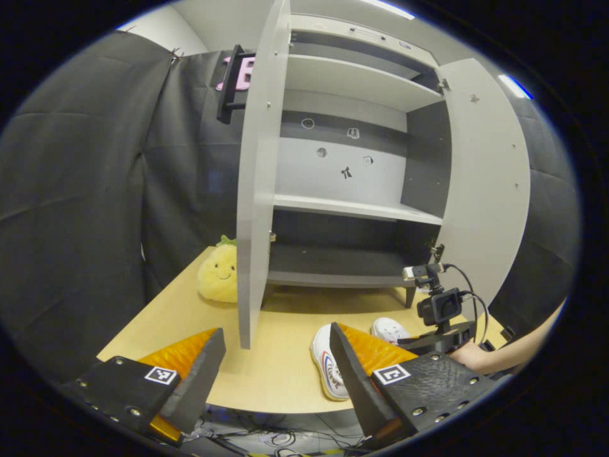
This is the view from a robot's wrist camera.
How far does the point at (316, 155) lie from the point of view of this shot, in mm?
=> 620 mm
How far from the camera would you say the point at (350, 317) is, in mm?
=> 479 mm
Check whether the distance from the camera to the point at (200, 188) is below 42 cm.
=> no
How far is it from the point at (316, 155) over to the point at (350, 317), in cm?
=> 55.3 cm
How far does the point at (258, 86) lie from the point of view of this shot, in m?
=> 0.145 m
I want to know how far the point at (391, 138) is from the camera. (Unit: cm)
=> 60.9 cm
